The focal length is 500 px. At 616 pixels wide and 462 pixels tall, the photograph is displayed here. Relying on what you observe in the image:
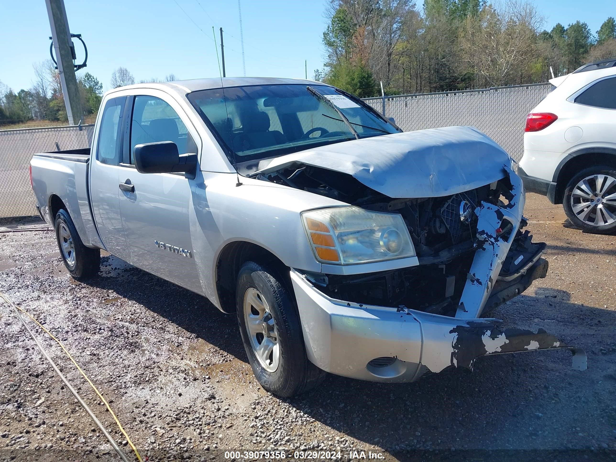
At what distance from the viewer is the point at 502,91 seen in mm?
11727

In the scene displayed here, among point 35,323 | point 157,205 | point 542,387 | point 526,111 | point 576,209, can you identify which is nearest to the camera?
point 542,387

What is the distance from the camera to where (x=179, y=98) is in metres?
3.81

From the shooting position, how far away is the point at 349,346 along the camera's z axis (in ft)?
8.23

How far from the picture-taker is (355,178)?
106 inches

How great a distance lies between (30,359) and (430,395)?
10.1 feet

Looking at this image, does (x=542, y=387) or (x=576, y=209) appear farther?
(x=576, y=209)

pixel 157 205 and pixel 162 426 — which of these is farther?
pixel 157 205

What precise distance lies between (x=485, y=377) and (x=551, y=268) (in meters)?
2.39

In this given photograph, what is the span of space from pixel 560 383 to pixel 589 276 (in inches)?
83.7

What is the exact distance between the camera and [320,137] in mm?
3879

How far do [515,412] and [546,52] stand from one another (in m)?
49.6

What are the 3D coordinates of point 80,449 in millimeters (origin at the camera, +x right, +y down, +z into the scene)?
(-1284, 1234, 2832)

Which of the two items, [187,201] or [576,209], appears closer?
[187,201]

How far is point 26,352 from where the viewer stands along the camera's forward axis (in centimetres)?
411

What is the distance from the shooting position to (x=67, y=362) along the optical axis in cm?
389

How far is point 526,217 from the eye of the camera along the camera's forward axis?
7340mm

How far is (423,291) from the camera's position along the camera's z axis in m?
3.00

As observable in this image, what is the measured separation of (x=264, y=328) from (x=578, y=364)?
1768mm

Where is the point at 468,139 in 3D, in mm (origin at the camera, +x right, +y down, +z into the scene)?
(1058, -607, 3312)

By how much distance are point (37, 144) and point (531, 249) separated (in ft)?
32.5

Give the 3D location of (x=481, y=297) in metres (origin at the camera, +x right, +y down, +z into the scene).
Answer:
(0.96, 0.37, 2.79)

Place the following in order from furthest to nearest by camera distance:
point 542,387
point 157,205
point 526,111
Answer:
point 526,111
point 157,205
point 542,387
